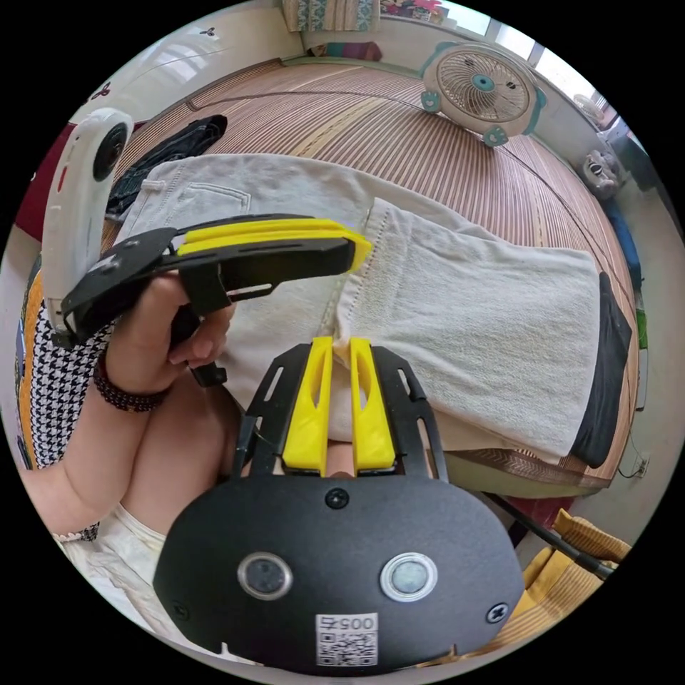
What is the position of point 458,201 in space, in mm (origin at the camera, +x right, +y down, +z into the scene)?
(166, -209, 217)

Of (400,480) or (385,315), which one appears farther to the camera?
(385,315)

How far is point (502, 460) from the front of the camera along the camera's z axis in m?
0.184

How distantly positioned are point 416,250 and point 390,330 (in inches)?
3.62

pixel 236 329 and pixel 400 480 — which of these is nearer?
pixel 400 480

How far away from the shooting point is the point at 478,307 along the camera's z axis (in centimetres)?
16.9

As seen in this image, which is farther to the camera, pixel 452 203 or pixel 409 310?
pixel 452 203

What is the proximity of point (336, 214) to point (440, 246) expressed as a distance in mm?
119

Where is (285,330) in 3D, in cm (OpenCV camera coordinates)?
(-5.6, -1.4, 18.6)

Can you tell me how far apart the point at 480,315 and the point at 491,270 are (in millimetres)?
68

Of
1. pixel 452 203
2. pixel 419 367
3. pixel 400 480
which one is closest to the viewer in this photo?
pixel 400 480

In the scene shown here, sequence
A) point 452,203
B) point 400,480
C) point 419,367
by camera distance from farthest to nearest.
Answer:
1. point 452,203
2. point 419,367
3. point 400,480

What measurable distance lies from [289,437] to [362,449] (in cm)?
2.6

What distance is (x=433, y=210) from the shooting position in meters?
0.190

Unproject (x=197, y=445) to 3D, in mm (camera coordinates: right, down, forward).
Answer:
(-158, 107, 165)

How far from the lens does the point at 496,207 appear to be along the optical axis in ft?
0.717

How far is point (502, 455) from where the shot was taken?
0.604 feet

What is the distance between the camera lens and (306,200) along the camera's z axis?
0.193 meters

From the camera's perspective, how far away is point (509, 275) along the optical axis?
0.173 m

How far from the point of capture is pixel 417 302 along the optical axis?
180 mm

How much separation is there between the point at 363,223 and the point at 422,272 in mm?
82

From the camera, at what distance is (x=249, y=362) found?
182 mm

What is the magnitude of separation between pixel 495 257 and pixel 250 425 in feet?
0.898
